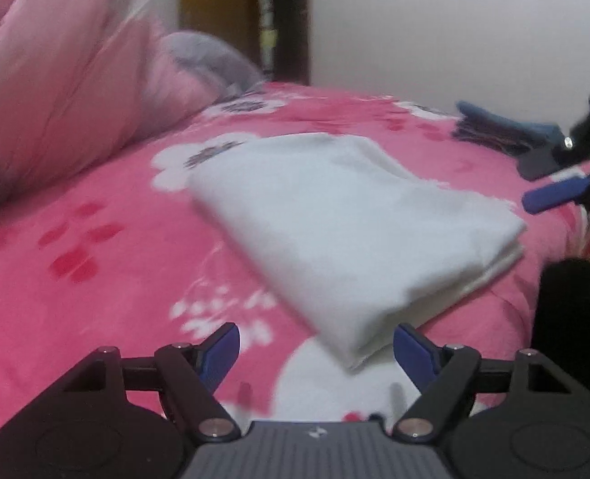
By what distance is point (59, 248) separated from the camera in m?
0.305

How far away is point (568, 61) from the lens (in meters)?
0.870

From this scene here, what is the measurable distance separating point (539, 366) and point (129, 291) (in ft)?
0.862

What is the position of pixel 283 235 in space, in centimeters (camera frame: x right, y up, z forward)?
(-0.8, 0.3, 24.4)

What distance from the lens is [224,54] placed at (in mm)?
863

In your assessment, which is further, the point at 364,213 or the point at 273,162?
the point at 273,162

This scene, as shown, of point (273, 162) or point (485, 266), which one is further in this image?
point (273, 162)

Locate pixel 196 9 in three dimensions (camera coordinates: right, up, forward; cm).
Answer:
(-73.8, 167.0, 196.4)

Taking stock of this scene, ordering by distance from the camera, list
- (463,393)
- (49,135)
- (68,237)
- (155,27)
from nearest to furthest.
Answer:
(463,393), (68,237), (49,135), (155,27)

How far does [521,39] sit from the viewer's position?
1003mm

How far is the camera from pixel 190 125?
635mm

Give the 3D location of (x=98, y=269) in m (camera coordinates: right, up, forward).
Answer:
(-0.178, -0.026, 0.269)

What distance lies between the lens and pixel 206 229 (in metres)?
0.311

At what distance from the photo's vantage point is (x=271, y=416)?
0.153 metres

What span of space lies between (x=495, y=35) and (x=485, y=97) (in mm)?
306

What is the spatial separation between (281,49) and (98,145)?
2692mm

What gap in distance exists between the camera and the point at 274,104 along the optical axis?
30.00 inches

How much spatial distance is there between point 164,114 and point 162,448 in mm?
677

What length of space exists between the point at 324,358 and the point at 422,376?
0.082m

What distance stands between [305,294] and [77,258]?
0.781ft

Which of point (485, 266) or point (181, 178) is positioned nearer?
point (485, 266)

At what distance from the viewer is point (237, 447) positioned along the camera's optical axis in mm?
53

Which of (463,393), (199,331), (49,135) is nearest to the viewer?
(463,393)
